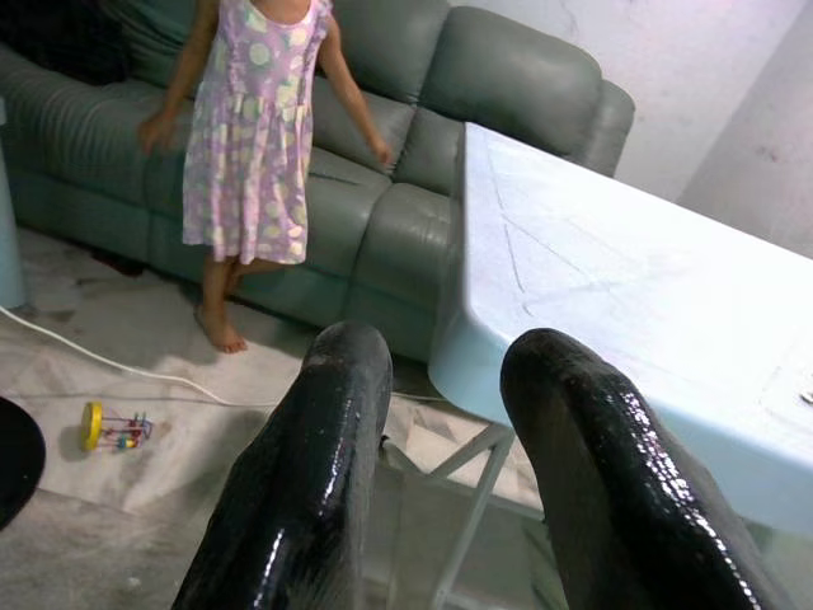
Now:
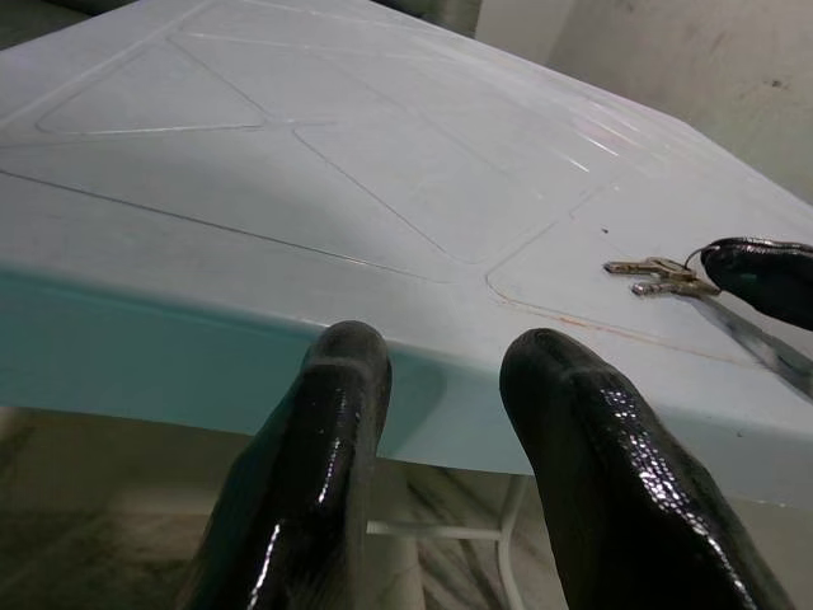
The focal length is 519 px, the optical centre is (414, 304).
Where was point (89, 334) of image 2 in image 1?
hidden
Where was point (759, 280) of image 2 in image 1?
out of view
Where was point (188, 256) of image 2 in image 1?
hidden
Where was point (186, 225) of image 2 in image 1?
hidden
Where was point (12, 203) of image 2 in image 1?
hidden
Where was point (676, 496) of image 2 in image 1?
on the gripper
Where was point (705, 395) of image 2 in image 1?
out of view
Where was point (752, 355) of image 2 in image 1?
out of view
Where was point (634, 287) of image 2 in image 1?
out of view
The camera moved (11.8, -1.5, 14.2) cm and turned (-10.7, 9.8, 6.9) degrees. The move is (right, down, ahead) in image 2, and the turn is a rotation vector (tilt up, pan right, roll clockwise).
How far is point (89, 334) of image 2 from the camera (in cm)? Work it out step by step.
Match in image 1: hidden, so can't triangulate
Depth ≈ 11.4 cm
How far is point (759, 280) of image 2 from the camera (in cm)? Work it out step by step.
Match in image 1: out of view, so can't triangulate
Depth ≈ 22.1 cm
